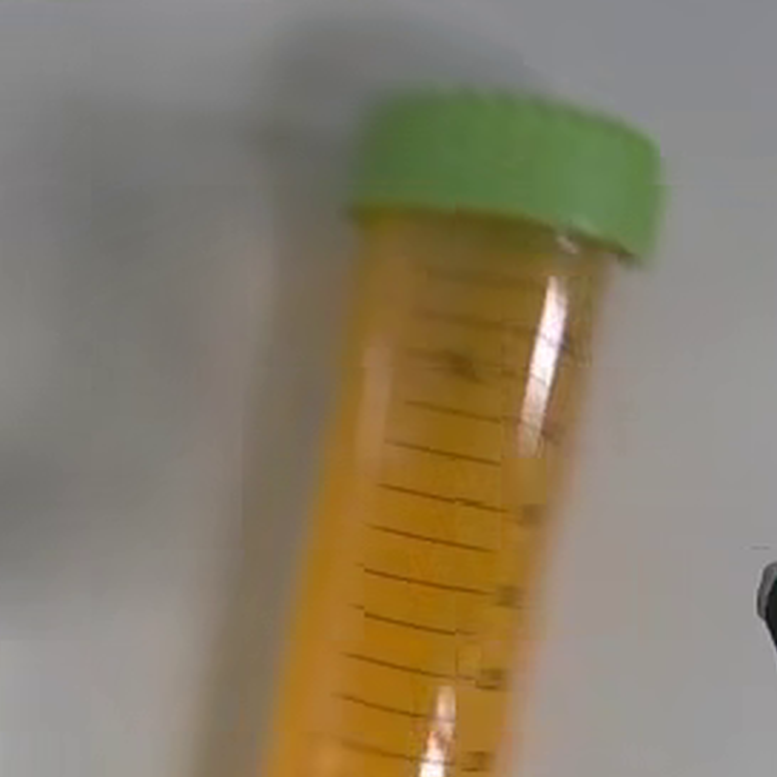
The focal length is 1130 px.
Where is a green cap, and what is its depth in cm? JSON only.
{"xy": [505, 155], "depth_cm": 11.5}
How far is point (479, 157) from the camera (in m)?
0.12
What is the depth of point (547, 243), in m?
0.12
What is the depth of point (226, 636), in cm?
14.5
